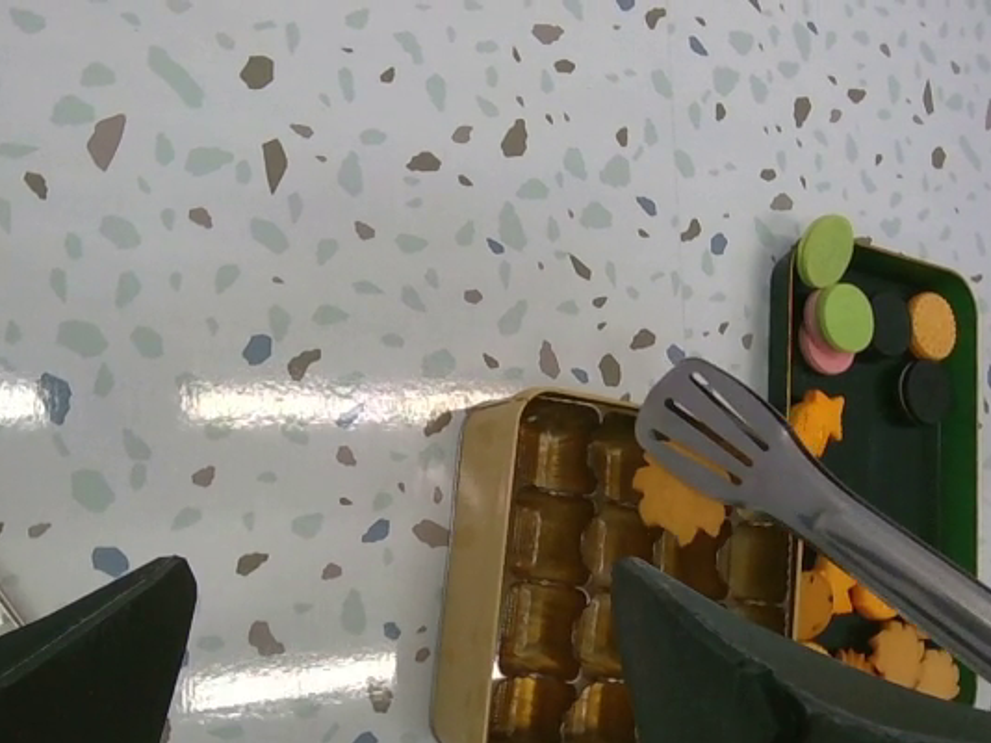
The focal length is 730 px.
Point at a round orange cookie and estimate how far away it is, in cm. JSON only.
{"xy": [932, 316], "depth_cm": 50.1}
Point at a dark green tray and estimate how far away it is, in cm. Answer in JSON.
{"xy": [915, 472], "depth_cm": 50.5}
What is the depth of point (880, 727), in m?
0.064
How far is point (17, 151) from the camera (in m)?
0.304
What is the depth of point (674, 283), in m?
0.434
